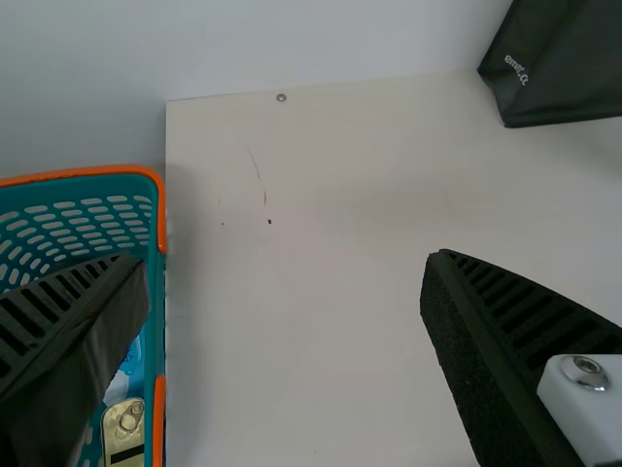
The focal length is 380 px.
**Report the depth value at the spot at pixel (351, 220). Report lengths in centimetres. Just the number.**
47.5

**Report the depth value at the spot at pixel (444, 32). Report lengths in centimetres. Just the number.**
53.7

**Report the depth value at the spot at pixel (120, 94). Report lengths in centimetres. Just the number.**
53.3

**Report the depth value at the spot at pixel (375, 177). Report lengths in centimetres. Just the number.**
50.4

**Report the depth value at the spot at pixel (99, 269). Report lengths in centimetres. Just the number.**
9.8

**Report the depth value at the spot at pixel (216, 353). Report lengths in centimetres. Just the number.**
40.1

